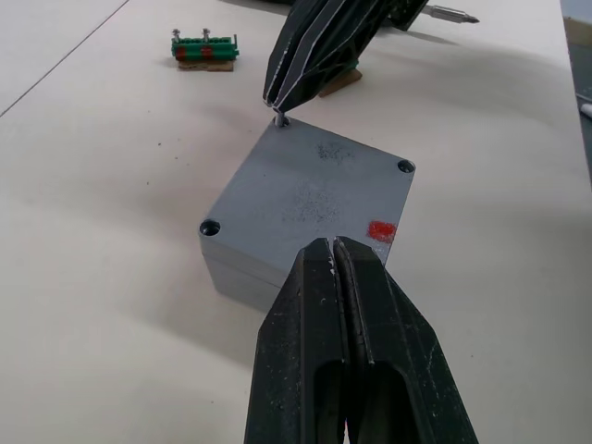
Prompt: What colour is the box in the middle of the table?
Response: The box is grey.

Prompt: what is distance of the lid seen at column 314, row 190 to the camera
No need to be exact.
Response: Estimated at 15 cm.

Prompt: How far does the screw seen at column 280, row 119 lie from the point of view of this shot? No need to be exact.
Response: Around 17 cm.

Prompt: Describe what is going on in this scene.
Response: A box sits on a pale tabletop while a dark gripper holds a screw at one of its corners. Another dark gripper points in from the bottom of the picture. A small block with screws standing in it is further back on the table.

Prompt: What's the distance between the lid seen at column 314, row 190 and the screw seen at column 280, row 119? No need to be exact.
Response: Looks like 4 cm.

Prompt: Need the farther of point column 242, row 50 and point column 195, row 356 from the camera.
Response: Point column 242, row 50.

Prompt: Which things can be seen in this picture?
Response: Box, two grippers, screws, screw holder, table

